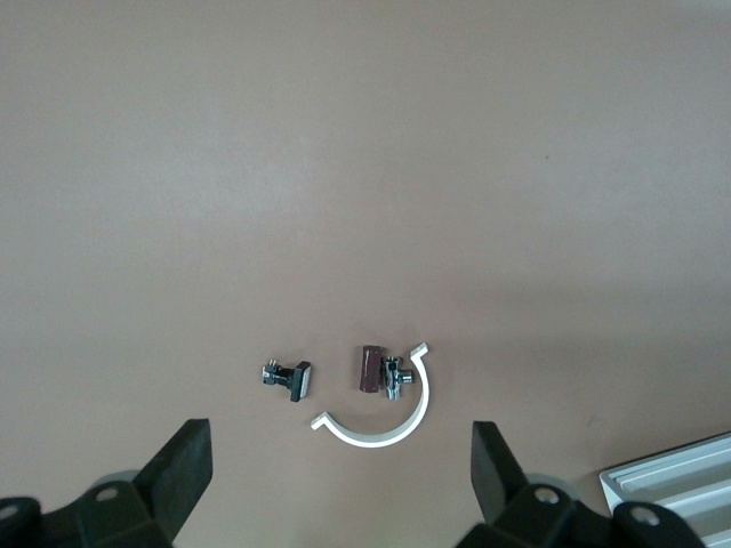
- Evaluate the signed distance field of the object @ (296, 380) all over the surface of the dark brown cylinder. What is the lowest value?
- 0.07 m
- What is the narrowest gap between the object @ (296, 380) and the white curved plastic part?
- 0.04 m
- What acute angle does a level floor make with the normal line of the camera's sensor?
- 83°
